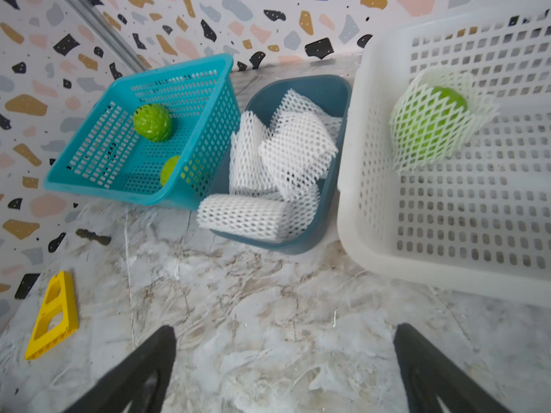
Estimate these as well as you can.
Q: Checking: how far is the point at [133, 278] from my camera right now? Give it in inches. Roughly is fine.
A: 16 inches
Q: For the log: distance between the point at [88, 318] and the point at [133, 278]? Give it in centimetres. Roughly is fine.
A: 10 centimetres
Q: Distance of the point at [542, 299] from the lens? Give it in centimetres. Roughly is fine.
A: 12 centimetres
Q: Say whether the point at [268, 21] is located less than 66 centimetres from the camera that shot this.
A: yes
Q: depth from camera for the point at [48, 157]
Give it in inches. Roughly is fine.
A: 22 inches
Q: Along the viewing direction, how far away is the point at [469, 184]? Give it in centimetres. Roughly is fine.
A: 24 centimetres
